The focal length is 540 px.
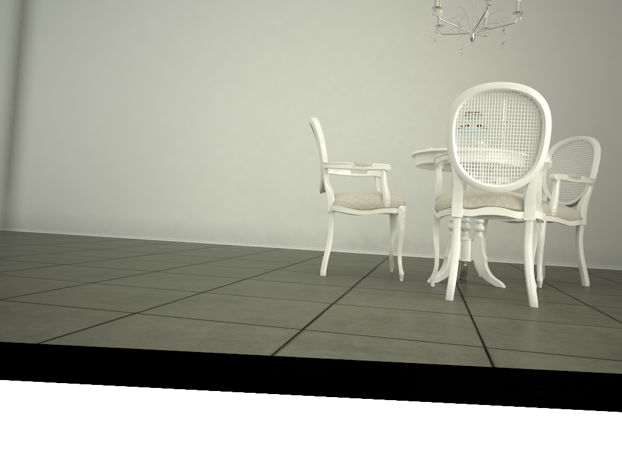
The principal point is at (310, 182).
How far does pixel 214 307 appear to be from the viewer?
2.11m

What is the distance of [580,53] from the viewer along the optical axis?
220 inches

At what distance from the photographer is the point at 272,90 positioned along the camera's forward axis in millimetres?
6283

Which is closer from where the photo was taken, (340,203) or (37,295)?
(37,295)

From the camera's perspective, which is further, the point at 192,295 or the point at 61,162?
the point at 61,162

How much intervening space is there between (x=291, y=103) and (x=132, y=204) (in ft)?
7.62

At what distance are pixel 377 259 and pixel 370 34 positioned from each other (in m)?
2.59

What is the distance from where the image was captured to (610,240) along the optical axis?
5.40 metres

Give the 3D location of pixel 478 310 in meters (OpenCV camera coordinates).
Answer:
(0.75, 0.57, 2.38)

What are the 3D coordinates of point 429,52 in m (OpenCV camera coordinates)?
(1.30, -1.44, 5.92)

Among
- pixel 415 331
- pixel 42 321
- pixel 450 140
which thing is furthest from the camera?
pixel 450 140

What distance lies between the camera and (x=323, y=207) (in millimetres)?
6051

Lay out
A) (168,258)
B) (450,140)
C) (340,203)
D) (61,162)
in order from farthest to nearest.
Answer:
(61,162) → (168,258) → (340,203) → (450,140)

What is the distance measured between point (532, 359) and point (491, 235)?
4291 mm

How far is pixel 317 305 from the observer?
2.29 m

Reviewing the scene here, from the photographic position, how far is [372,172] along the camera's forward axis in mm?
3939

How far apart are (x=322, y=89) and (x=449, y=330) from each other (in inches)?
179

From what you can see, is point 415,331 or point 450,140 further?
point 450,140

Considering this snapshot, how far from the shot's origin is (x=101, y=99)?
676cm

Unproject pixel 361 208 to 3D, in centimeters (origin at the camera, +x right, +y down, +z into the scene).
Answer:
(32, 17, 342)

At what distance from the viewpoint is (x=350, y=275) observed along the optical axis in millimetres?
3549

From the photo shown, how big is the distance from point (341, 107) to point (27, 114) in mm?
4147

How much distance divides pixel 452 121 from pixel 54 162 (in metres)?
5.79
